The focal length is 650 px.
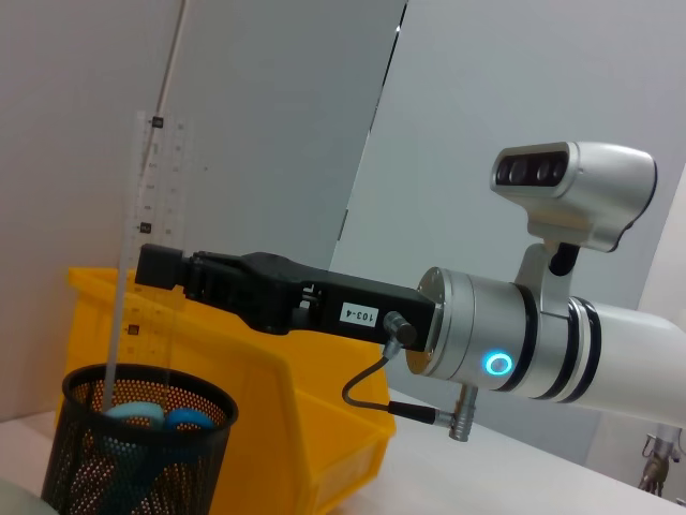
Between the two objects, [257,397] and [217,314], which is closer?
[257,397]

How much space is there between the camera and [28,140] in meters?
0.416

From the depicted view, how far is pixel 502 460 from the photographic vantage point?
0.672 m

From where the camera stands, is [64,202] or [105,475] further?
[64,202]

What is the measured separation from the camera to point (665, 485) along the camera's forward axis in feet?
7.259

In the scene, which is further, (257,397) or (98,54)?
(98,54)

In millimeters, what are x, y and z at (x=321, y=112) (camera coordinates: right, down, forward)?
(-16, -166, 732)

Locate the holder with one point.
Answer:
[137, 440]

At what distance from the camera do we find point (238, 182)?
63.2 cm

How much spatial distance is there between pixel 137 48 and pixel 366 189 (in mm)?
445

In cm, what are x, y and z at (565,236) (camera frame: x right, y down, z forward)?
(11.5, -1.2, 33.0)

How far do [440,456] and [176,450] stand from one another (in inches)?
16.01

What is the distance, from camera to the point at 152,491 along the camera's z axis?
0.937 ft

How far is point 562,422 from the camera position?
83.9 centimetres

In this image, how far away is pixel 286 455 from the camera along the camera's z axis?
1.242ft

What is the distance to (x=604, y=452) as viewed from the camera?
2403 mm

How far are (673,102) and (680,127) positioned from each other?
0.031m

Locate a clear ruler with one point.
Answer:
[148,204]

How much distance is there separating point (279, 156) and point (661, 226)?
47.8 cm
